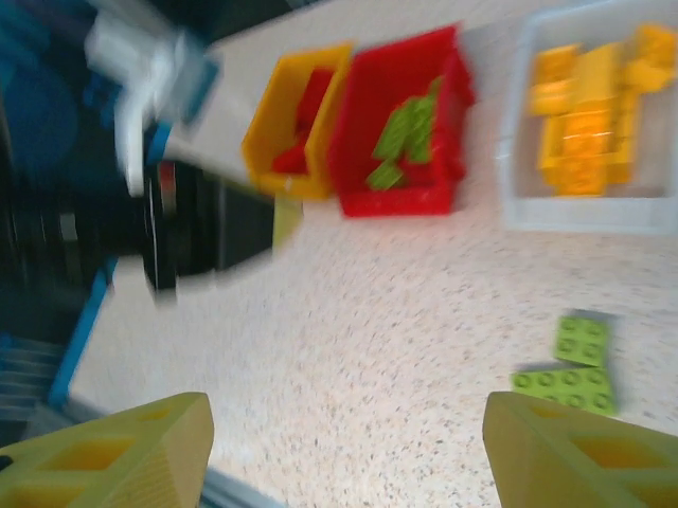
the on-screen vertical direction for getting the green lego @ (583, 338) to the white bin @ (643, 205) is up
to line up with the gripper, the white bin @ (643, 205) should go in the frame to the left.
In image coordinates, the green lego @ (583, 338) lies on the following side of the gripper: right.
